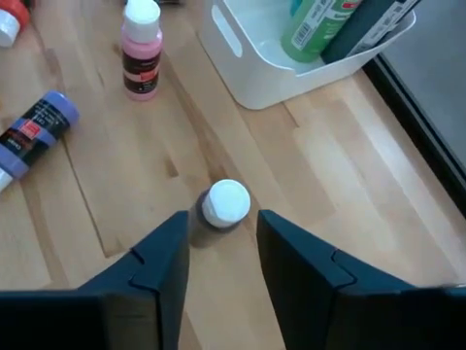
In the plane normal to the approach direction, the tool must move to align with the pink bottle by 0.055 m to the left and 0.068 m up.
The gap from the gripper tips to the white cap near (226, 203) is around 0.083 m.
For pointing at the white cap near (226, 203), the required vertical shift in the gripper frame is down.
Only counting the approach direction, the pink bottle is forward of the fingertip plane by 0.166 m.
